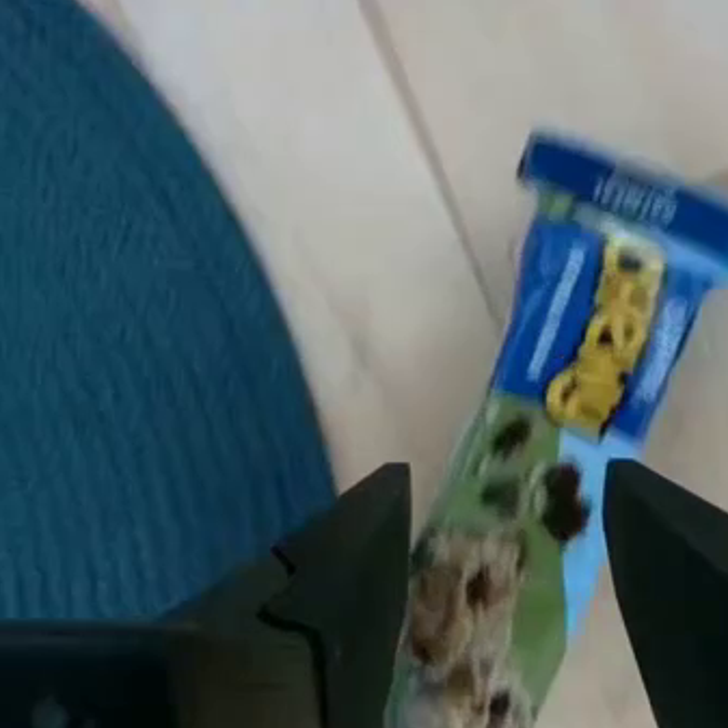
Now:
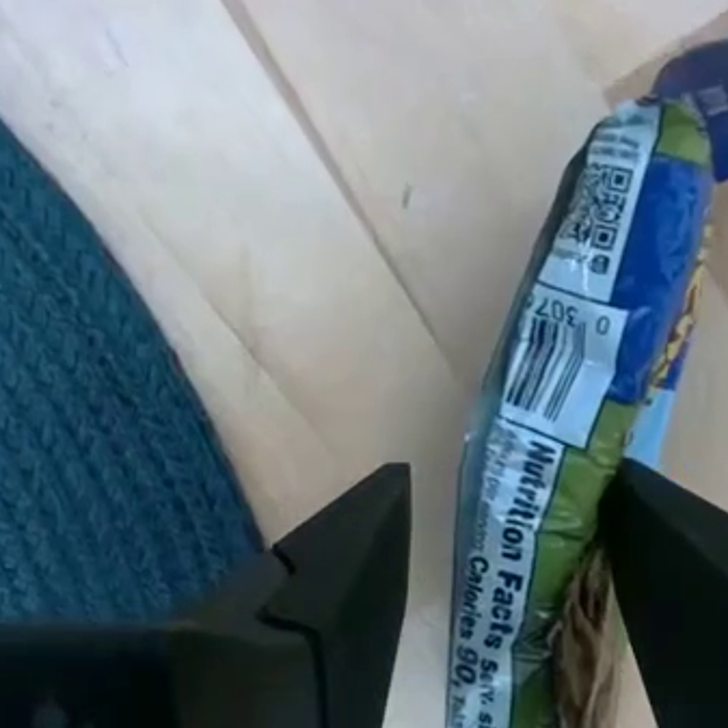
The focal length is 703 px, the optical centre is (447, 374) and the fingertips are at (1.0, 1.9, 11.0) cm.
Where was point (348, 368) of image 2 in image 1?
[436, 377]
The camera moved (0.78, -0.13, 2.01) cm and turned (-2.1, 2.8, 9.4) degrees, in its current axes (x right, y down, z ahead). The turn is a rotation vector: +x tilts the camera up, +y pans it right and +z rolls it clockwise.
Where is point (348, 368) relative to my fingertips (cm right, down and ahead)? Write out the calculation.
In image 1: (436, 377)
Lens distortion: small
With the camera's turn undone = (436, 377) rotated by (2.1, -2.8, -9.4) degrees = (400, 356)
Disparity in x = 400 - 348 = 52 px
Pixels from centre = 400 - 447 = -47 px
Depth = (focal length * move right - pixels from centre * move ahead) / disparity = (703 * 0.78 - (-47) * 2.01) / 52 = (548.34 - (-94.47)) / 52 = 642.81 / 52 = 12.4 cm
Right of the camera = (x - centre x) * depth / focal length = (348 - 447) * 12.4 / 703 = -1.7 cm
Down from the camera = (y - centre y) * depth / focal length = (368 - 374) * 12.4 / 703 = -0.1 cm
From the fingertips = (right, down, depth) - fingertips = (-1.7, -0.1, 12.4) - (1.0, 1.9, 11.0) = (-2.7, -2.0, 1.4) cm
Between the fingers? no
